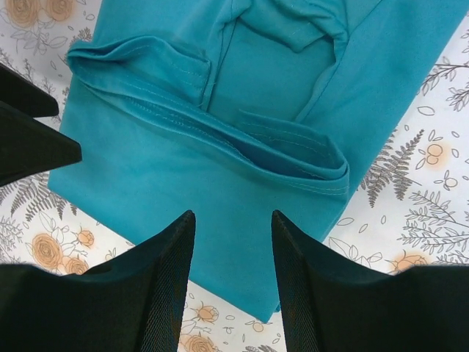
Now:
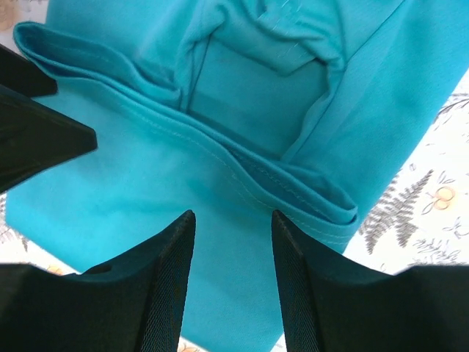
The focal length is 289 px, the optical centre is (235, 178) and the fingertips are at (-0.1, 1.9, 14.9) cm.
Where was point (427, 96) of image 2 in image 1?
[416, 64]
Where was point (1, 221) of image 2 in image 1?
[45, 188]
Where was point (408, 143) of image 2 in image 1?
[401, 104]
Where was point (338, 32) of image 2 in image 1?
[343, 12]
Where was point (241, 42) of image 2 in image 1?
[263, 22]
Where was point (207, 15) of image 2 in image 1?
out of view
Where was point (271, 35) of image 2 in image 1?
[288, 13]
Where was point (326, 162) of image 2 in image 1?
[332, 121]
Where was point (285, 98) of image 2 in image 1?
[298, 70]
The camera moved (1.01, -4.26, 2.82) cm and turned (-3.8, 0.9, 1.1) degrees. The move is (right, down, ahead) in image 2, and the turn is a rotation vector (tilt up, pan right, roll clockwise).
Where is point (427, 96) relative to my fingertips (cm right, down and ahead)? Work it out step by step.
In image 1: (416, 64)
Lens distortion: small
With the camera's turn undone = (416, 64) rotated by (3.8, -0.9, -1.1) degrees = (412, 39)
Shift in y = 39 - 96 = -57 px
Pixels from centre = 39 - 178 = -139 px
Depth = (focal length * move down - pixels from centre * move ahead) / shift = (289 * (-4.26) - (-139) * 2.82) / (-57) = (-1231.14 - (-391.98)) / (-57) = -839.16 / (-57) = 14.7 cm
Right of the camera = (x - centre x) * depth / focal length = (427 - 235) * 14.7 / 289 = 9.8 cm
Down from the camera = (y - centre y) * depth / focal length = (96 - 178) * 14.7 / 289 = -4.2 cm
From the fingertips = (right, down, depth) - fingertips = (9.8, -4.2, 14.7) - (-0.1, 1.9, 14.9) = (9.9, -6.1, -0.2) cm
Would the fingertips close on that exact spot? no
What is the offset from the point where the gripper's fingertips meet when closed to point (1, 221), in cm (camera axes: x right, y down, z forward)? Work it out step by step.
In image 1: (45, 188)
Lens distortion: small
With the camera's turn undone = (45, 188) rotated by (3.8, -0.9, -1.1) degrees = (39, 173)
Shift in y = 173 - 221 = -48 px
Pixels from centre = 173 - 178 = -5 px
Depth = (focal length * move down - pixels from centre * move ahead) / shift = (289 * (-4.26) - (-5) * 2.82) / (-48) = (-1231.14 - (-14.1)) / (-48) = -1217.04 / (-48) = 25.4 cm
Right of the camera ~ -20.8 cm
Down from the camera ~ 3.8 cm
From the fingertips = (right, down, depth) - fingertips = (-20.8, 3.8, 25.4) - (-0.1, 1.9, 14.9) = (-20.7, 1.9, 10.5) cm
Would the fingertips close on that exact spot? no
